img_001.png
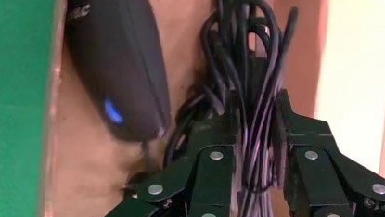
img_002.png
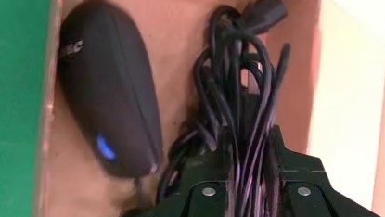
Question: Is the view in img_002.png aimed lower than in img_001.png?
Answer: no

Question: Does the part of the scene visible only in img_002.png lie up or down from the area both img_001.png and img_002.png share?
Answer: up

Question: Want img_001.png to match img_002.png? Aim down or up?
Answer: up

